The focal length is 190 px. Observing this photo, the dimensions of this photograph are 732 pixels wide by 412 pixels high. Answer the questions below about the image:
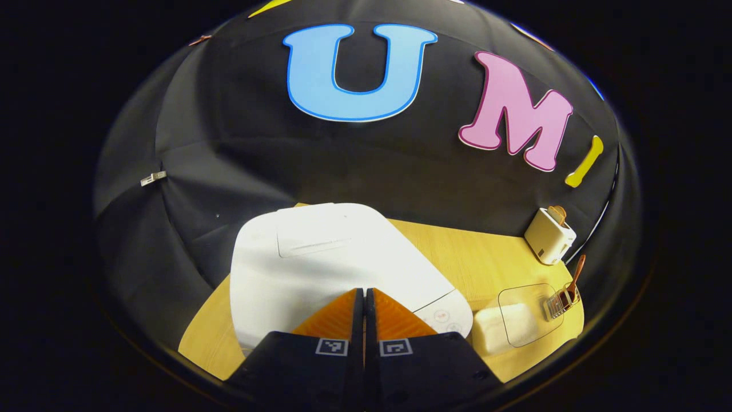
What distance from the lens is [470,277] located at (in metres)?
0.414

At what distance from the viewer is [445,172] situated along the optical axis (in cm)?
43.4

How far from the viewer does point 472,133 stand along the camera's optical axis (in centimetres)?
33.5

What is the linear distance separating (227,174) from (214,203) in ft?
0.471

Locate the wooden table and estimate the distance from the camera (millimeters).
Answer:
[474,257], 481 millimeters

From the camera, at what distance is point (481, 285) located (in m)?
0.381

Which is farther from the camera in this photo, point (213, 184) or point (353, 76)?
point (213, 184)

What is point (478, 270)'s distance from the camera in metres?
0.433

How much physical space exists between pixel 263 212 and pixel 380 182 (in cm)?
45.6

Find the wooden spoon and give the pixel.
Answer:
(576, 274)

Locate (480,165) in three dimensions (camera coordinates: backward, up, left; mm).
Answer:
(-395, 128, -300)

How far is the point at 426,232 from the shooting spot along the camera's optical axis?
58.6 centimetres

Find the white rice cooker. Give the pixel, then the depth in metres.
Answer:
[331, 269], 0.188 metres

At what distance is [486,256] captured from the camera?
1.594ft

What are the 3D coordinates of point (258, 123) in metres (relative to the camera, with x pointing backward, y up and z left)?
(-0.373, 0.257, 0.278)

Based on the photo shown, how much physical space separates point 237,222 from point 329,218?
0.575 meters

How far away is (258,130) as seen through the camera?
38.9 cm

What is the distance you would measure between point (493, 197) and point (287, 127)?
2.047 ft

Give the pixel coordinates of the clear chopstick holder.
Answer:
(563,302)

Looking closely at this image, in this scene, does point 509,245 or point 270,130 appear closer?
point 270,130

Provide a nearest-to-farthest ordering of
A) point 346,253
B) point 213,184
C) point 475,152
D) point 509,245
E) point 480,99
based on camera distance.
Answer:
1. point 346,253
2. point 480,99
3. point 475,152
4. point 213,184
5. point 509,245

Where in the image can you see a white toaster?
(549, 234)
